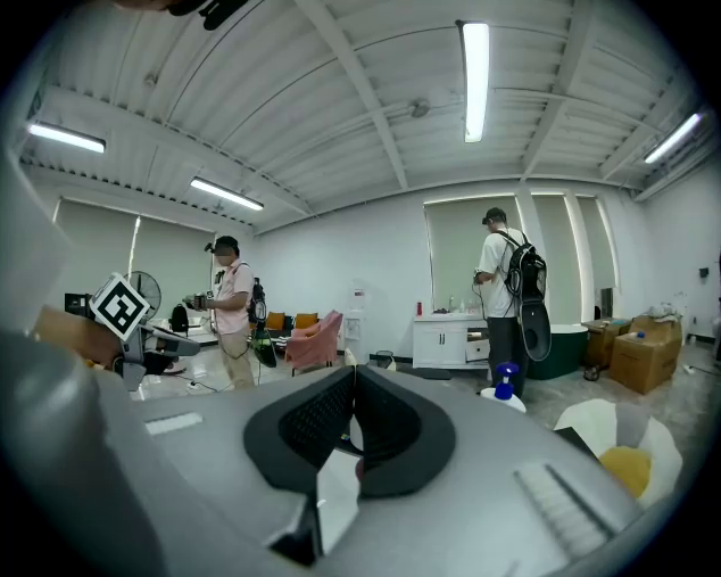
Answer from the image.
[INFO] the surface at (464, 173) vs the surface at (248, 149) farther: The surface at (464, 173).
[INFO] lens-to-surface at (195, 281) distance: 9 ft.
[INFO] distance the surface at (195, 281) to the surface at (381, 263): 13 ft.
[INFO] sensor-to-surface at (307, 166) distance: 7 ft.
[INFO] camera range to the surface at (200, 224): 9 ft.
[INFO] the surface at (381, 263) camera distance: 9 ft.
